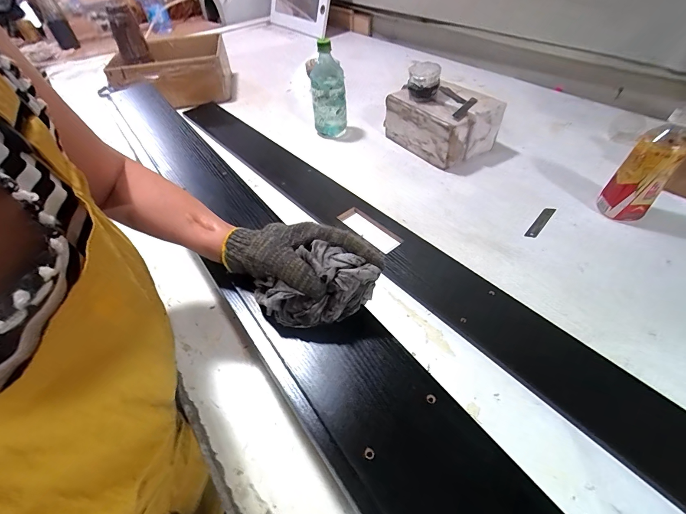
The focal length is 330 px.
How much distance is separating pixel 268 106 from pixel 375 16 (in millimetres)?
716

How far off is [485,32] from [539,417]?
1119 millimetres

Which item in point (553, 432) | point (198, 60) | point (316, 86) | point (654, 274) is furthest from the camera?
point (198, 60)

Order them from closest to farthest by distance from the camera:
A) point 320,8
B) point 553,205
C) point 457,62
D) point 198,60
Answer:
point 553,205, point 198,60, point 457,62, point 320,8

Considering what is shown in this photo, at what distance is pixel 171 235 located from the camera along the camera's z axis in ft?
1.252

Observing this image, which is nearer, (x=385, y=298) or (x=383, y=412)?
(x=383, y=412)

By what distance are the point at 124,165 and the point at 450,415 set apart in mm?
424

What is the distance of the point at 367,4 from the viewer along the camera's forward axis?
138.4 cm

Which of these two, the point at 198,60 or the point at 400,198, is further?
the point at 198,60

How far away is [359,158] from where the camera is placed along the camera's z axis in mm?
792

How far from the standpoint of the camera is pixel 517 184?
0.661 metres

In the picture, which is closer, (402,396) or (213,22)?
(402,396)

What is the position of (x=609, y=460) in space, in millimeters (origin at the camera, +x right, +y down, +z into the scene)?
(277, 211, 342)

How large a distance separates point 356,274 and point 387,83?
105.8cm

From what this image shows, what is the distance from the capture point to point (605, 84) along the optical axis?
81.4cm

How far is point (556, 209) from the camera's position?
23.88 inches

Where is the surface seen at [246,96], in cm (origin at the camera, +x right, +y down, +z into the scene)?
(-32.1, -53.4, 109.7)

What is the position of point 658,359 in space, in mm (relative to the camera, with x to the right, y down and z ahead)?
(392, 127, 410)

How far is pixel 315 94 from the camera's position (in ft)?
2.567

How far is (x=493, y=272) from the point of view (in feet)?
1.665

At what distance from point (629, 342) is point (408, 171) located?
0.477 meters

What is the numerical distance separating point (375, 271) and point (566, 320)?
1.061ft

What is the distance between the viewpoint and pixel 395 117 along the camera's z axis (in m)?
0.765
